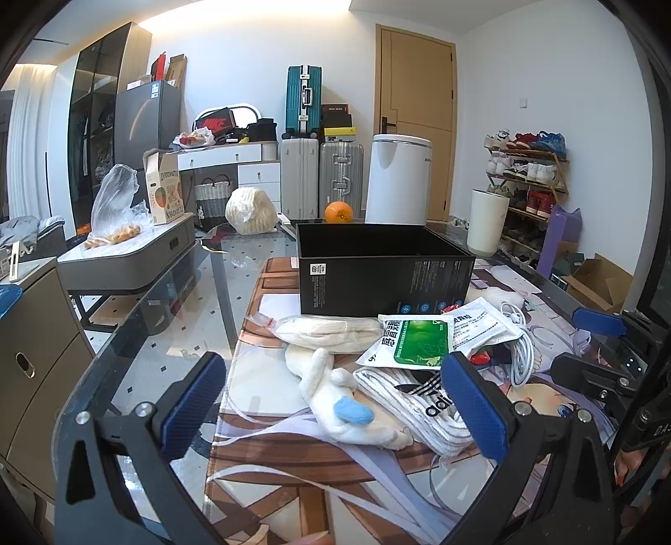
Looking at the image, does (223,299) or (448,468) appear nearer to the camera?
(448,468)

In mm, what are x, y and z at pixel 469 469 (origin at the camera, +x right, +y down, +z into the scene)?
(83, 117, 109)

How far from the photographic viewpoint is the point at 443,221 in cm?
262.2

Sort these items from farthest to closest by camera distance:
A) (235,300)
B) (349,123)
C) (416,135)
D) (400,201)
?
(416,135), (349,123), (400,201), (235,300)

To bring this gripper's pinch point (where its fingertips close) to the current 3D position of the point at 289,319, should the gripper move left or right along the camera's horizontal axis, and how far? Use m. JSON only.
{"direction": "left", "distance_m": 0.032}

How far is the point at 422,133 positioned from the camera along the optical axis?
2226 millimetres

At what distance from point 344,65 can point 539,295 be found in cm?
254.9

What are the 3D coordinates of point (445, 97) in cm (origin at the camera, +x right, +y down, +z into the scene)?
(117.2, -192.1, 203.4)

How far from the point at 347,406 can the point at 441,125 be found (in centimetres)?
288.0

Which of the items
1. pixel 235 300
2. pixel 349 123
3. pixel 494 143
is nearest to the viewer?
pixel 235 300

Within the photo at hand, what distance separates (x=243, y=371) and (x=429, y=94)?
2889 millimetres

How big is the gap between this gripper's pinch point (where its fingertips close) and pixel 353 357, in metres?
0.071

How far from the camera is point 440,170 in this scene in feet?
7.944

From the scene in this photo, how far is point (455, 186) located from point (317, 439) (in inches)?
113.56

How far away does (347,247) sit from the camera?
328 millimetres

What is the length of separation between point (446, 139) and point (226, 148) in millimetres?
2152

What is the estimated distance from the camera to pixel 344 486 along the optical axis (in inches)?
4.24

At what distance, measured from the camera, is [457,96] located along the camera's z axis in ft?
6.629

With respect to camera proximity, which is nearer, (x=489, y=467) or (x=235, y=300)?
(x=489, y=467)

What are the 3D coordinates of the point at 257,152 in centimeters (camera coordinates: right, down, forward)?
(-59.1, -96.5, 174.3)

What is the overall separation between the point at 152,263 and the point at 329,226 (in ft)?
2.680

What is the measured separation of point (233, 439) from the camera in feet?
0.426

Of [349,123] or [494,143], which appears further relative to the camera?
[349,123]

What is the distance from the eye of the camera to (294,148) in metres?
1.758

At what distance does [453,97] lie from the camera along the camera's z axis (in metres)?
2.035

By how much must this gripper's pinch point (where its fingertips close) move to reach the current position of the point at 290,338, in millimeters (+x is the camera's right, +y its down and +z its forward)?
(-29, 6, 40)

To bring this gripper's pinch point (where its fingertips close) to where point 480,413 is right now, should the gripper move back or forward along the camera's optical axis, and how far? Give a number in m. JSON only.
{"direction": "back", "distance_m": 0.062}
